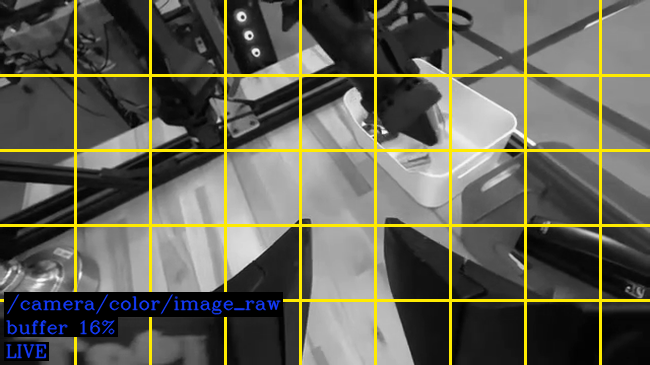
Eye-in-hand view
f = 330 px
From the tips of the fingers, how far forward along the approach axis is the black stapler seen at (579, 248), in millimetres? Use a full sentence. Looking down the gripper's axis, the fingertips are behind the black stapler seen at (579, 248) by 183 millimeters.
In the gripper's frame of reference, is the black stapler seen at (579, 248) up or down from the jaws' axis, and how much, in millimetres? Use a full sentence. According to the wrist camera, the black stapler seen at (579, 248) sits relative to the claw's center line at 119 millimeters down.
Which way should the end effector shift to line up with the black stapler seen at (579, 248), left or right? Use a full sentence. To line up with the black stapler seen at (579, 248), the gripper must shift right.
